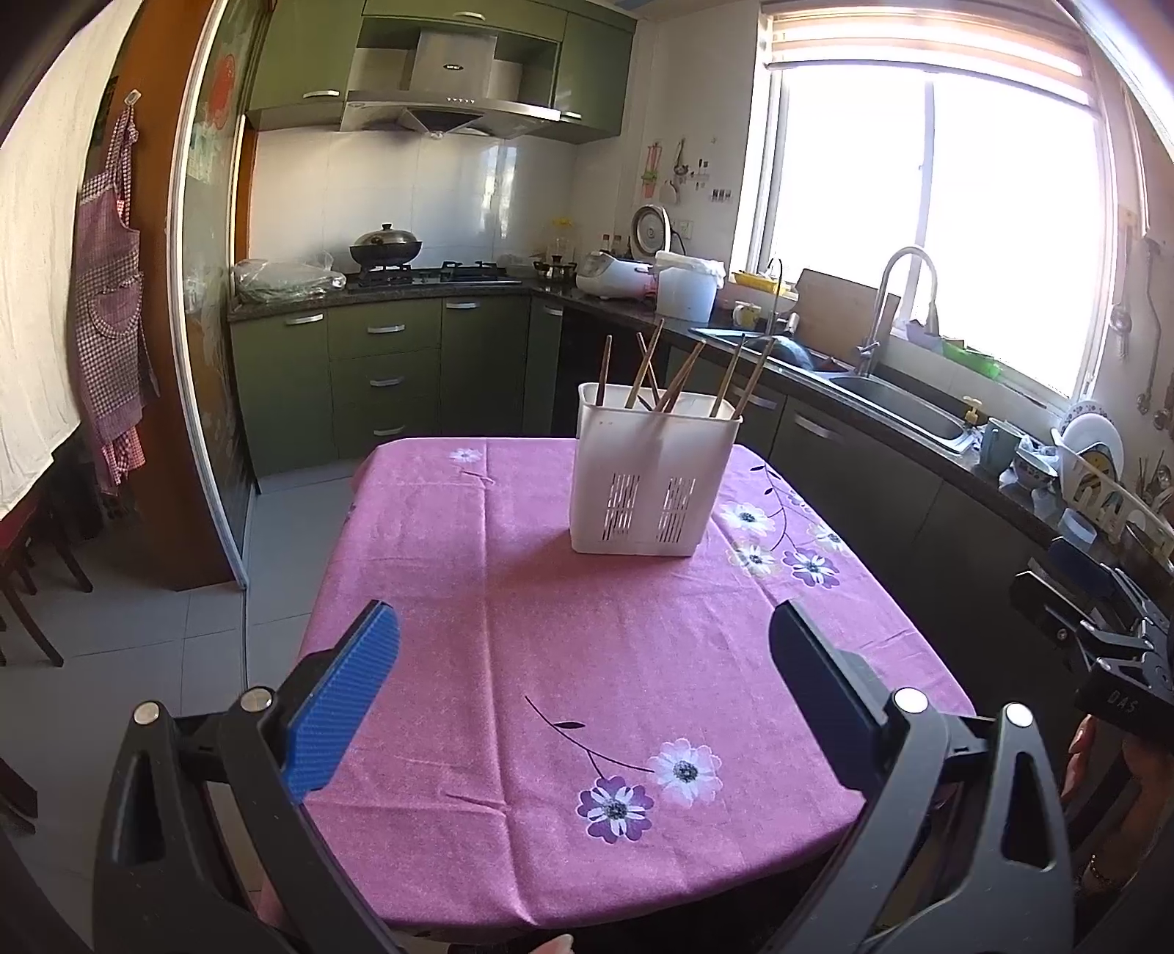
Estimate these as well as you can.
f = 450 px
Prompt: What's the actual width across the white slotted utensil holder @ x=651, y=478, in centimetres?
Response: About 13.8 centimetres

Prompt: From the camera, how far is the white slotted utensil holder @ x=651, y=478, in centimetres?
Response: About 40.4 centimetres

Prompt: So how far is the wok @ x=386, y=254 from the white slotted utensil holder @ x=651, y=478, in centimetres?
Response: About 173.7 centimetres

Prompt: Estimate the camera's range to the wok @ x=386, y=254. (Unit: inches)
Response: About 62.1 inches

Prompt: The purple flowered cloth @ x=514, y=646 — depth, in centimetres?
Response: About 33.6 centimetres

